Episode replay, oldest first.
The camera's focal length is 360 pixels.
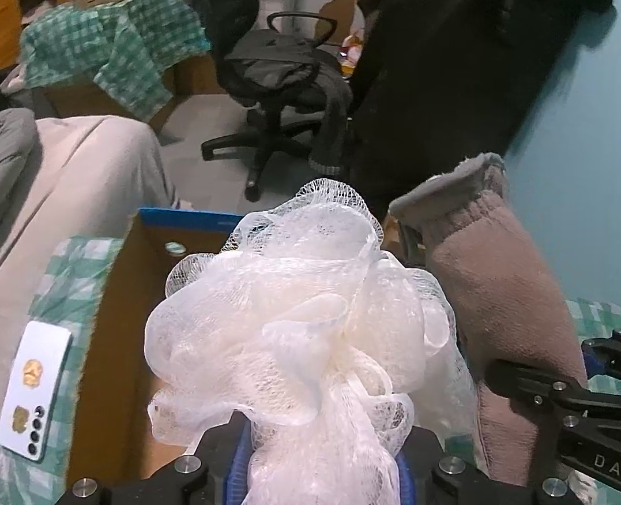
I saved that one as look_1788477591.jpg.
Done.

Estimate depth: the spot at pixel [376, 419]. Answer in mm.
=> approx. 87mm
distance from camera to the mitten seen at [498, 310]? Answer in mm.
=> approx. 157mm
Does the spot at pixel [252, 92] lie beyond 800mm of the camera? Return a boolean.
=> true
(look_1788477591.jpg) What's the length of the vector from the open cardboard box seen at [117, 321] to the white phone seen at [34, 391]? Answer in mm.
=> approx. 175mm
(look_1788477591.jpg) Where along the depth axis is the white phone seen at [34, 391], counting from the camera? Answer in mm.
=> approx. 300mm
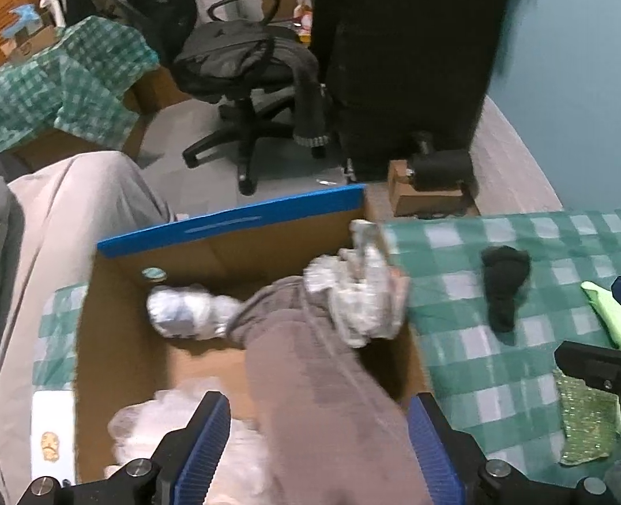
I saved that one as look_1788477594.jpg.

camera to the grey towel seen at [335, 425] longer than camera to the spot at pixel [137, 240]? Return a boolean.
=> false
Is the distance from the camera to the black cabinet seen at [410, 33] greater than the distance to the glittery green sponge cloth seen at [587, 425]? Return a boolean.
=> true
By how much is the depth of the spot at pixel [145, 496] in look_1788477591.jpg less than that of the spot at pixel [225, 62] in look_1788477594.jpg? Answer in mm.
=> 976mm
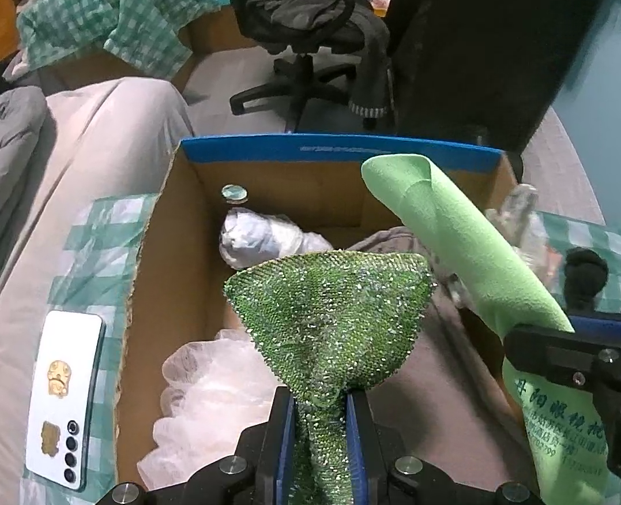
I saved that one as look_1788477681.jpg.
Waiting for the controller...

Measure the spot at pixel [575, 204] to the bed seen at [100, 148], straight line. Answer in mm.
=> approx. 1345mm
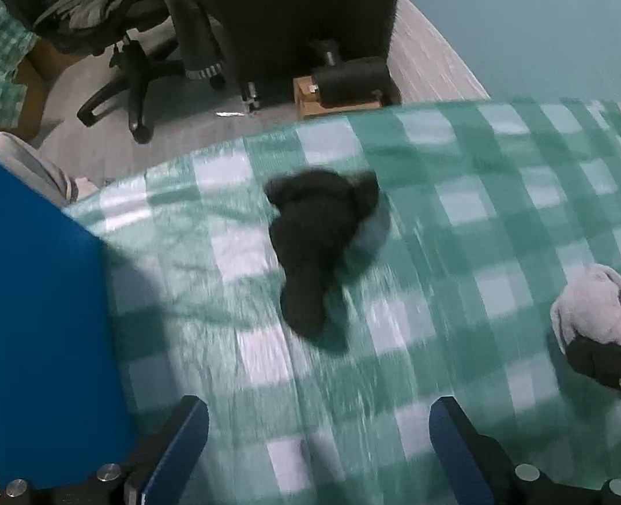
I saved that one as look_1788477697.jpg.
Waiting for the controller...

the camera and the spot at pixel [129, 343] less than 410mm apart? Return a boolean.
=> true
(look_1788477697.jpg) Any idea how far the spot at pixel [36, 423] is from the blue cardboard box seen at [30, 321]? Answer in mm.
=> approx. 47mm
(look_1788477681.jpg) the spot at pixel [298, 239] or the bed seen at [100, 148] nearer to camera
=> the spot at pixel [298, 239]
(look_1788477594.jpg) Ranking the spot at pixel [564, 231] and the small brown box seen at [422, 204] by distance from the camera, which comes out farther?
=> the small brown box seen at [422, 204]
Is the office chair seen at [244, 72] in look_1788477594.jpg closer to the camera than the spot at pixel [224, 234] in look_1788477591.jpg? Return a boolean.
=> false
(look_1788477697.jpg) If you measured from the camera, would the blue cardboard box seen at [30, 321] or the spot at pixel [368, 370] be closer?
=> the blue cardboard box seen at [30, 321]
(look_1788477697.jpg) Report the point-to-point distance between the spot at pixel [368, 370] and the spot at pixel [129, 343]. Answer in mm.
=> approx. 147mm
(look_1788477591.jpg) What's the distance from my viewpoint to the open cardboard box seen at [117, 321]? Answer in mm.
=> approx. 291mm
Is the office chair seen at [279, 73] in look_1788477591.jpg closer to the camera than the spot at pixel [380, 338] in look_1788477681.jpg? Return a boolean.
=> false
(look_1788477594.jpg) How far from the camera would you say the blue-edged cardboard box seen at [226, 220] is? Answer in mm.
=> approx. 276mm
